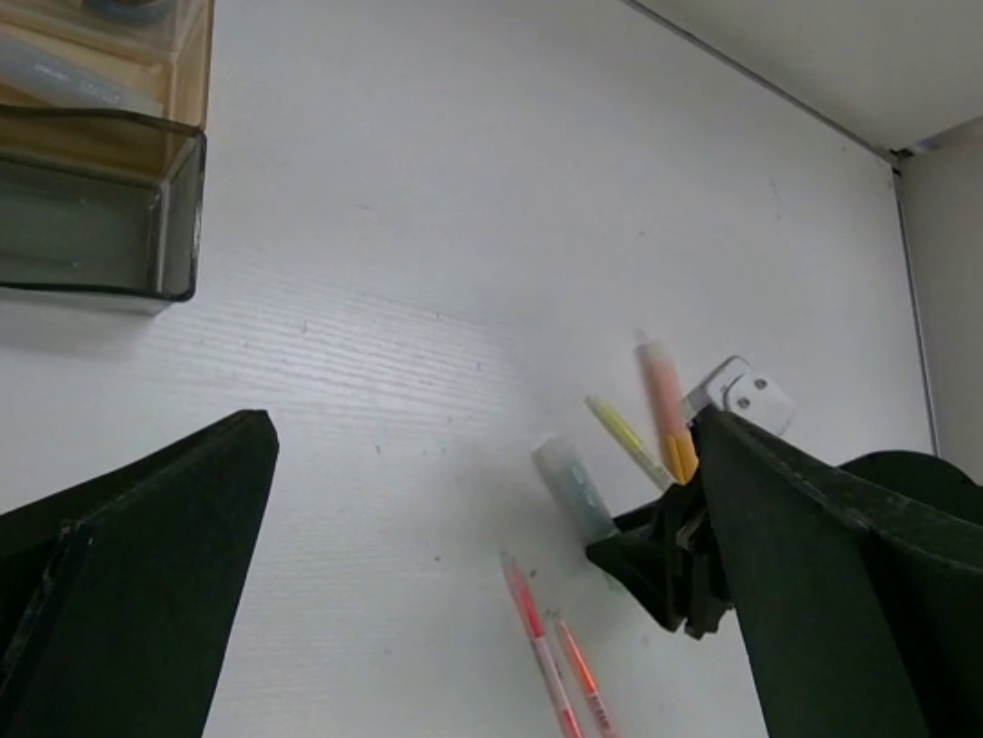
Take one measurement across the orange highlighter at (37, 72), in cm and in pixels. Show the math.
True size ≈ 2.2 cm
Endpoints: (29, 94), (47, 51)
Size in pixels = √((47 - 29)² + (94 - 51)²) = 47 px
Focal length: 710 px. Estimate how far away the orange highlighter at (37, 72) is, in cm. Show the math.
Distance = focal length · true size / size in pixels = 710 · 2.2 / 47 = 33.2 cm
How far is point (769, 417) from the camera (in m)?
0.354
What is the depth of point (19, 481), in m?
0.305
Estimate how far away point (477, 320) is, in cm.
46.7
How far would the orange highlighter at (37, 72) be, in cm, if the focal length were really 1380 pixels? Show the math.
Distance = focal length · true size / size in pixels = 1380 · 2.2 / 47 = 64.6 cm
